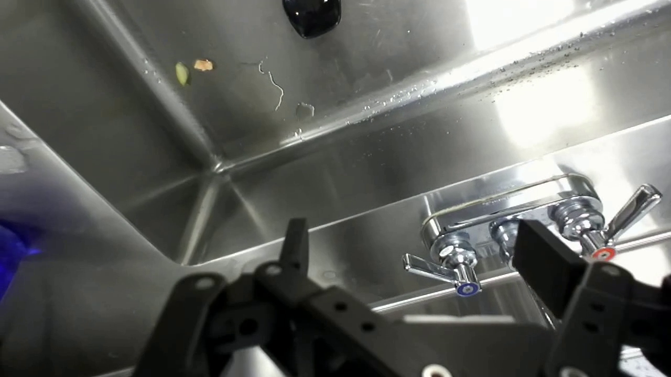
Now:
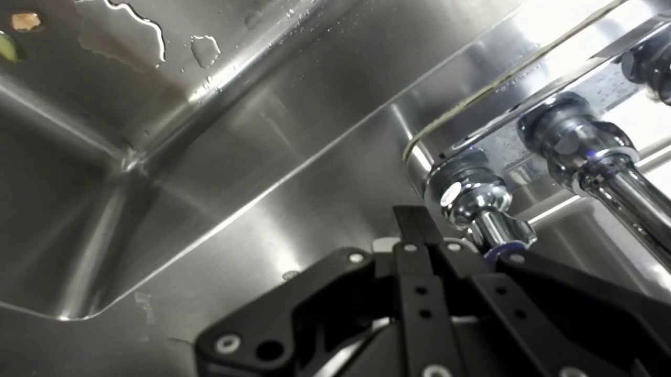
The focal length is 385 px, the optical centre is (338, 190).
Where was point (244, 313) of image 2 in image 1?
on the gripper
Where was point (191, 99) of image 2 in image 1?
[281, 139]
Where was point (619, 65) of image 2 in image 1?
[545, 209]
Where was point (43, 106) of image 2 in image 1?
[185, 115]
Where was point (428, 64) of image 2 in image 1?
[451, 179]
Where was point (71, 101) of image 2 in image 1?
[203, 117]
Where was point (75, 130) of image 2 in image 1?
[197, 136]
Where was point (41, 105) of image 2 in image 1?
[184, 114]
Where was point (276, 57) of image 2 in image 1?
[349, 132]
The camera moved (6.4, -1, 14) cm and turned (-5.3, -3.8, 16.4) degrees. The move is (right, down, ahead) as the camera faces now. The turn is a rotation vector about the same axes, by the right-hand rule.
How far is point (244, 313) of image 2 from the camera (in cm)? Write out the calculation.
Match in image 1: it moves with the camera, so can't triangulate
Depth by eye ≈ 9.5 cm
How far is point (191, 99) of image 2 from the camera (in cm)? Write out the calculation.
Match in image 1: (281, 139)
Lens distortion: small
Without the rotation = (281, 139) rotated by (5.3, 3.8, -16.4) degrees = (289, 118)
Disparity in x = 289 - 191 = 98 px
Pixels from centre = 289 - 338 = -49 px
Depth = (focal length × move right - pixels from centre × move ahead) / disparity = (385 × 6.4 - (-49) × 14) / 98 = (2464 - (-686)) / 98 = 3150 / 98 = 32.1 cm
